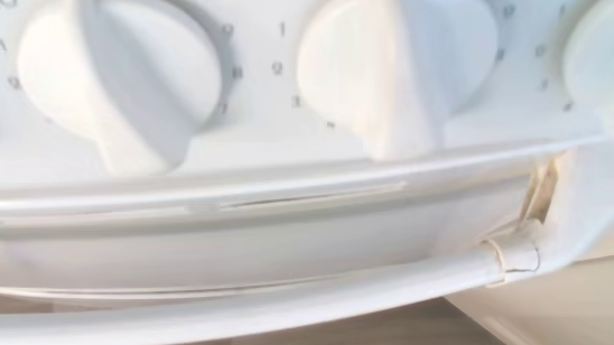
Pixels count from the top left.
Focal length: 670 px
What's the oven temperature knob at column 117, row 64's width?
4.8cm

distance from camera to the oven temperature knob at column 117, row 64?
14.9cm

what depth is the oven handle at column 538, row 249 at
24.9cm

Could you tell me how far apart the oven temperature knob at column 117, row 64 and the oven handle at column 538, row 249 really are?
17.2cm

